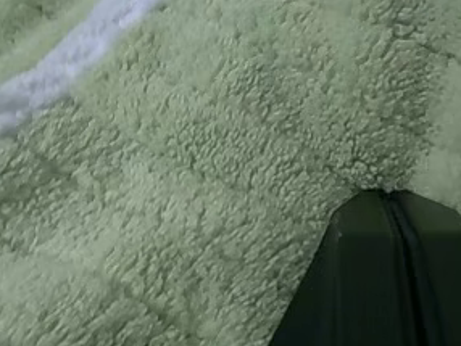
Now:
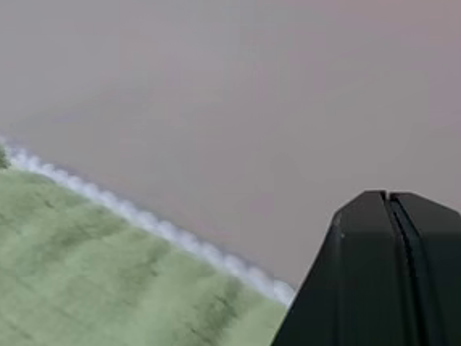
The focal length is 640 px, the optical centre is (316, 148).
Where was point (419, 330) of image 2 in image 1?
on the gripper
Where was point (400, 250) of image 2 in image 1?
on the gripper
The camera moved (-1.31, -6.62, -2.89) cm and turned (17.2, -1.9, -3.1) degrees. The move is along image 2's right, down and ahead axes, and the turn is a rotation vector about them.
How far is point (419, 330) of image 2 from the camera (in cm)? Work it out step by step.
Match in image 1: it moves with the camera, so can't triangulate
Depth by eye ≈ 6.5 cm
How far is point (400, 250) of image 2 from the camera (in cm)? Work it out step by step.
Match in image 1: it moves with the camera, so can't triangulate
Depth by eye ≈ 7.4 cm
